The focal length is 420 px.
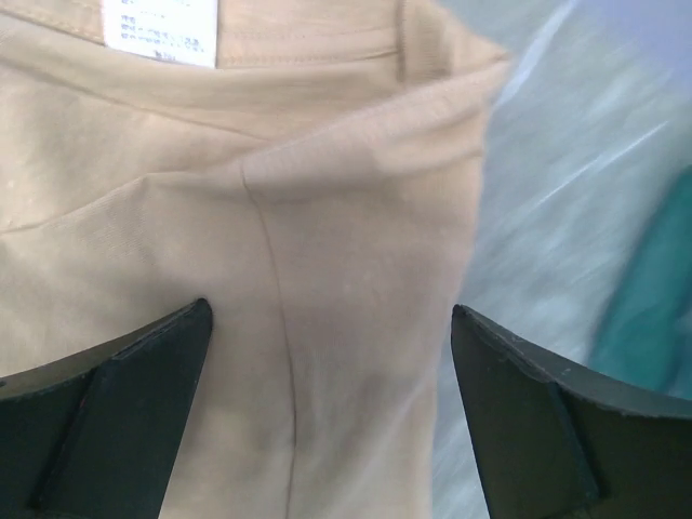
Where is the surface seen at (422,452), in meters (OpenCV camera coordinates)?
(0.037, 0.091, 0.202)

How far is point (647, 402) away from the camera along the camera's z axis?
0.066 meters

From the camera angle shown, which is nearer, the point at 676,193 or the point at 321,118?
the point at 321,118

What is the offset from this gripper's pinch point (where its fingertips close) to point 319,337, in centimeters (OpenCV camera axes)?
(-0.4, 1.3, 2.2)

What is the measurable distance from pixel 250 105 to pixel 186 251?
0.055 meters

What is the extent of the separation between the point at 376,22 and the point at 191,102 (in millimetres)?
77

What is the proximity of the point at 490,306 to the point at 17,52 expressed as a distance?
0.665ft

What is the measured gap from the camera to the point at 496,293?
207 millimetres

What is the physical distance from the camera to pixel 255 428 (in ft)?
0.547

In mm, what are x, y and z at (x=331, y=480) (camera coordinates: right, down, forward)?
(-6, 94, 181)

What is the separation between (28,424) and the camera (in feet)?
0.217

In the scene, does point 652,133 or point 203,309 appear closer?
point 203,309

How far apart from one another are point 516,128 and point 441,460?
0.165 m

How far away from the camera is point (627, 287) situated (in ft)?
0.815

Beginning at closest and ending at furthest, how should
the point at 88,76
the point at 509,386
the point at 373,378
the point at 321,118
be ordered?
the point at 509,386 → the point at 88,76 → the point at 321,118 → the point at 373,378

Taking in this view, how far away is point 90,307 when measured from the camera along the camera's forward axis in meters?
0.137

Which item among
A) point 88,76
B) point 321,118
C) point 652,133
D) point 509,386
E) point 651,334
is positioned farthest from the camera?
point 651,334

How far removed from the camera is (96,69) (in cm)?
12.6

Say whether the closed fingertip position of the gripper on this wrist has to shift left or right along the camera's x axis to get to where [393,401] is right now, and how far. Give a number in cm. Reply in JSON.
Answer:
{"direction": "right", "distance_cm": 2.7}

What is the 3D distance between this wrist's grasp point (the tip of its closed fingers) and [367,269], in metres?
0.033

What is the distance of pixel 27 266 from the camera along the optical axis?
5.01 inches

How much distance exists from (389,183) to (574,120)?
0.112 metres

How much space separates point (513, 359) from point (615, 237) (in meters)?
0.188

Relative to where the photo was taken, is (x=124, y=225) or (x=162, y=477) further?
(x=124, y=225)

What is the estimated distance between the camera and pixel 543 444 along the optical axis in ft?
0.257

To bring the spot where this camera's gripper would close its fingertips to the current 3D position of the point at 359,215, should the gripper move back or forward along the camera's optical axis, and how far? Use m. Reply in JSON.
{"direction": "forward", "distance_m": 0.022}

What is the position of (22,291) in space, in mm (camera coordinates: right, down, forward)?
(-98, 9, 128)
